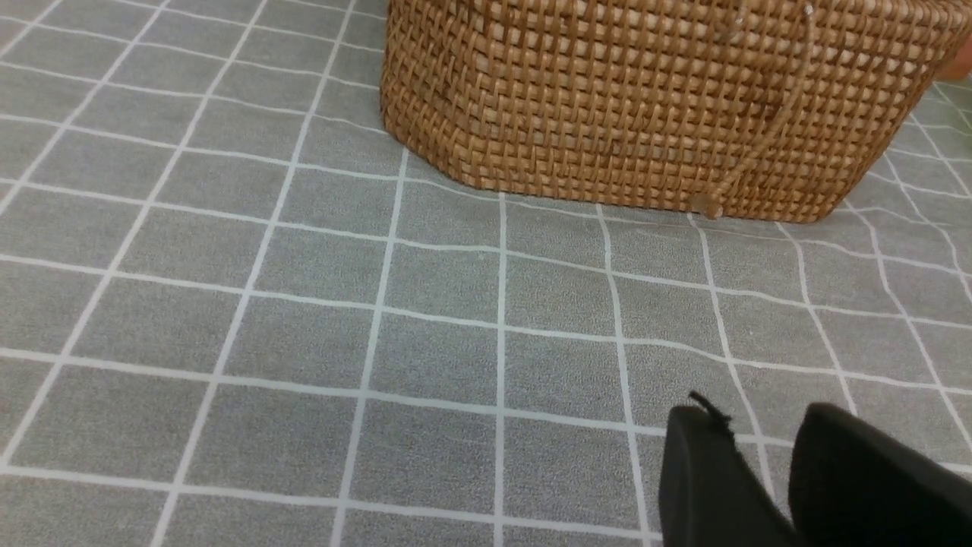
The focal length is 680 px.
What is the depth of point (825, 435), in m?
0.106
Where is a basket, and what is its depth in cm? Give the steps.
Position in the image: (714, 107)
Opposite edges: (381, 111), (909, 111)
Size in pixels = 909 − 381 = 528 px
Real size ≈ 24.9 cm
Distance from the camera = focal length × real size / size in pixels = 680 × 24.9 / 528 = 32.1 cm
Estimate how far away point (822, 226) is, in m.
0.363
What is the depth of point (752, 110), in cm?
30.7
